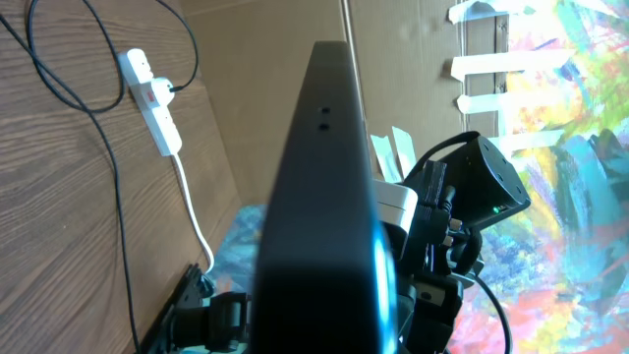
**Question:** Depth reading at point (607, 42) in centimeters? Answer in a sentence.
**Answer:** The camera sees point (607, 42) at a depth of 87.2 centimeters.

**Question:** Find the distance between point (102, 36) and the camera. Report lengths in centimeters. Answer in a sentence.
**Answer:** From the viewpoint of this photo, point (102, 36) is 53.6 centimeters away.

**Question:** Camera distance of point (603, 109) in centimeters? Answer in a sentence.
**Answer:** Relative to the camera, point (603, 109) sits at a depth of 94.3 centimeters.

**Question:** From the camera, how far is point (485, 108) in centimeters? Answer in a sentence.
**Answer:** From where the picture was taken, point (485, 108) is about 94.5 centimeters away.

